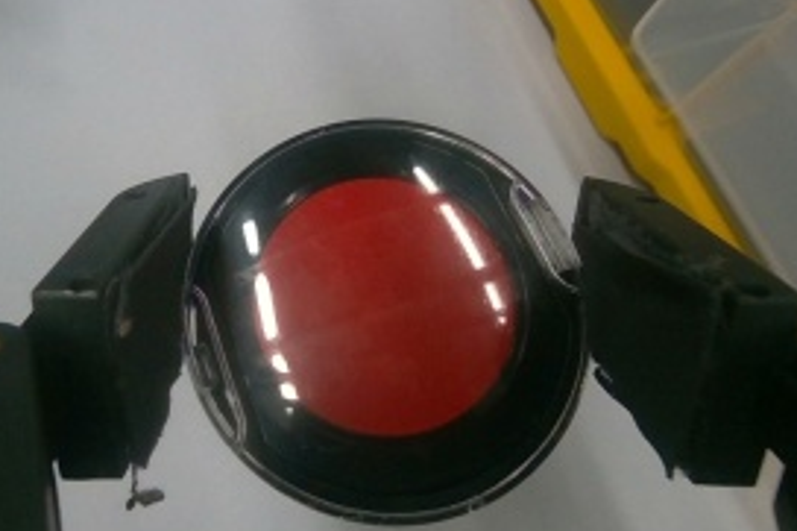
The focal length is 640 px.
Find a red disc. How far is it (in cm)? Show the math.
Position in the image: (385, 297)
Endpoints: (256, 308), (514, 308)
Apparent span = 514 - 256 = 258 px
Real span ~ 3.3 cm
Depth = focal length * real span / apparent span = 640 * 3.3 / 258 = 8.2 cm
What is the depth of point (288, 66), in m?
0.301
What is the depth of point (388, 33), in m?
0.316
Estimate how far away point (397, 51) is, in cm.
31.2
